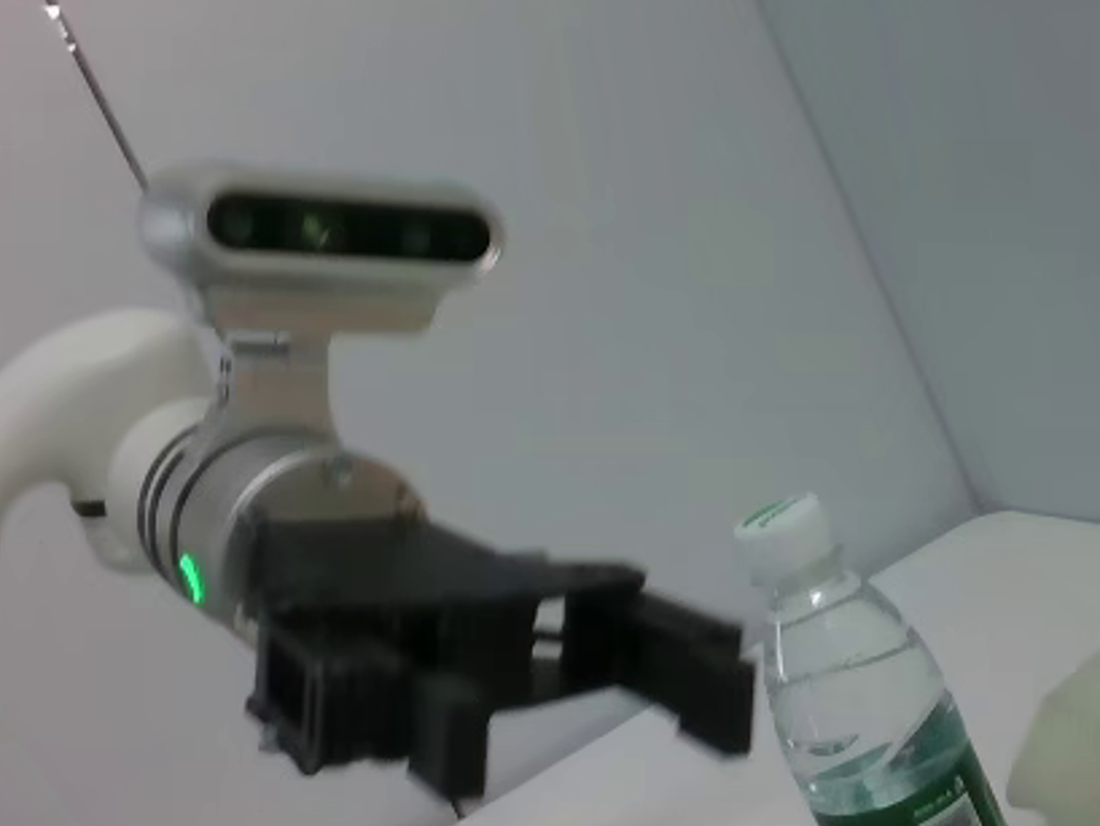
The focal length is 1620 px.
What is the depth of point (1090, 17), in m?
0.736
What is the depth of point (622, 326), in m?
0.970
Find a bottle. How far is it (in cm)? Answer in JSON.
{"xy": [864, 711], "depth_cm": 53.0}
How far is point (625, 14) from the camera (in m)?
0.974
